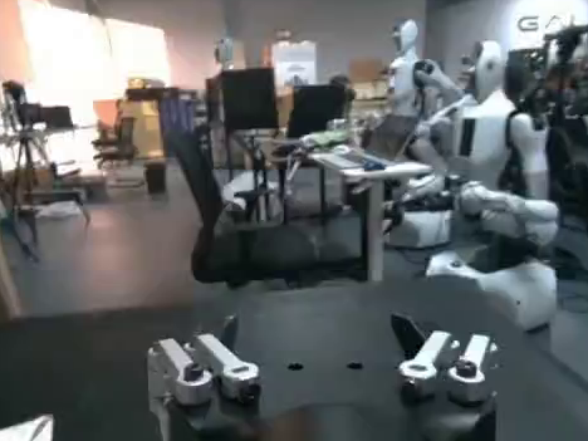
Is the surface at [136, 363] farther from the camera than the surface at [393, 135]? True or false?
false

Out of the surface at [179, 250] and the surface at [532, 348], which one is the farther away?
From the camera's viewpoint, the farther of the surface at [179, 250] and the surface at [532, 348] is the surface at [179, 250].

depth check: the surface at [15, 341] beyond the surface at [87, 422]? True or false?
true

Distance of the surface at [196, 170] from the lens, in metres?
The surface at [196, 170] is at a depth of 1.775 meters.

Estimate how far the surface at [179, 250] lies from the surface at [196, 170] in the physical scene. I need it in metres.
The segment joining the surface at [196, 170] and the surface at [179, 250] has a length of 1.688 meters.

